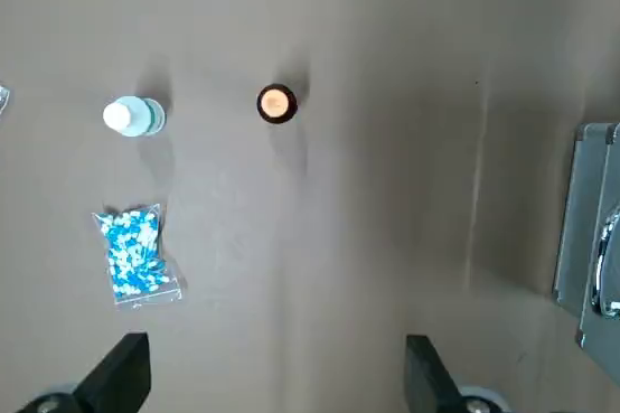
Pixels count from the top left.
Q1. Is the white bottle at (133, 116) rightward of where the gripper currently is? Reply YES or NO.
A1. NO

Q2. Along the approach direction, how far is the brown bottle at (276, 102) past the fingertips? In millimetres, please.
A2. 320

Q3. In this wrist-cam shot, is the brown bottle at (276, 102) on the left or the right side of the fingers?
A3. left

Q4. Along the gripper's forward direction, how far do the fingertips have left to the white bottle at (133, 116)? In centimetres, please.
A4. 32.6

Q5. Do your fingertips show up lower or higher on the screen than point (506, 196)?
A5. lower

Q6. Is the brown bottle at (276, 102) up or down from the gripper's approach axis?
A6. up

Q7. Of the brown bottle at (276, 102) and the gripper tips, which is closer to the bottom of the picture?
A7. the gripper tips

